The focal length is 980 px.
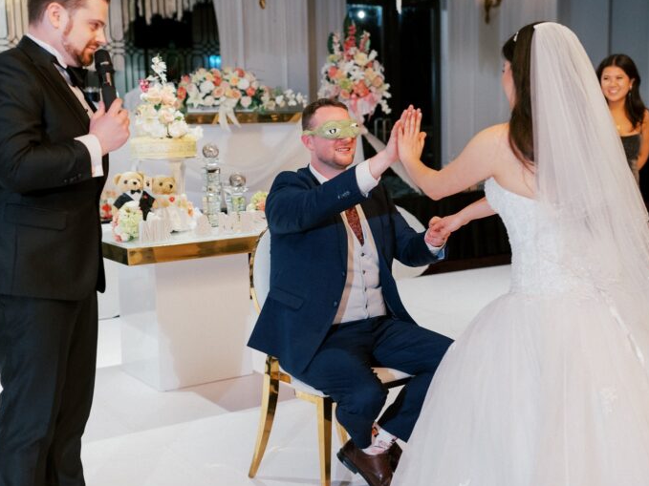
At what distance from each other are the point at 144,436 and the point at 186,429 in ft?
0.60

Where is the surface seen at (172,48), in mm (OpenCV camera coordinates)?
(-1516, -1949, 9830)

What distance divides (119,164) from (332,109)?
3931 millimetres

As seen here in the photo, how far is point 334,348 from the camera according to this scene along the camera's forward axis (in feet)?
10.8

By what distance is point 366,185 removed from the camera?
9.94ft

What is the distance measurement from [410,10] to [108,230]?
24.7 ft

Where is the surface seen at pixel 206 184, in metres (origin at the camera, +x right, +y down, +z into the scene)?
(-0.59, -0.29, 4.92)

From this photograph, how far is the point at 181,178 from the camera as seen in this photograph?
5.04 metres

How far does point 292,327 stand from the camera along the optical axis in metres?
3.32

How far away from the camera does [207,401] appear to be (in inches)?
184

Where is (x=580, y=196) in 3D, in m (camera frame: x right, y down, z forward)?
(0.69, -0.13, 2.61)

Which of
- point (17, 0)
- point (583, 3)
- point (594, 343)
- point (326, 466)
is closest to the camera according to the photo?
point (594, 343)

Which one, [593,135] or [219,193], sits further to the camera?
[219,193]

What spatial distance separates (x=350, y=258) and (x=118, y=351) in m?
2.68

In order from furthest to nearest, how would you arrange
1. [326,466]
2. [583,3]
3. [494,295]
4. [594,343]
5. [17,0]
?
[583,3], [17,0], [494,295], [326,466], [594,343]

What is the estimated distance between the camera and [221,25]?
9552 millimetres

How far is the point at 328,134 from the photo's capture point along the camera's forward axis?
332cm

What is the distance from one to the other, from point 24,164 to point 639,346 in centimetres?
166

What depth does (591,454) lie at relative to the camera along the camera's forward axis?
2.43 m

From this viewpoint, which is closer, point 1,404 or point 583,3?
point 1,404

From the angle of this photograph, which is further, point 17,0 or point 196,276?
point 17,0

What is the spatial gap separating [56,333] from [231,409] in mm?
1914

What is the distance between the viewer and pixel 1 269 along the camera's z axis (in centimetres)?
260
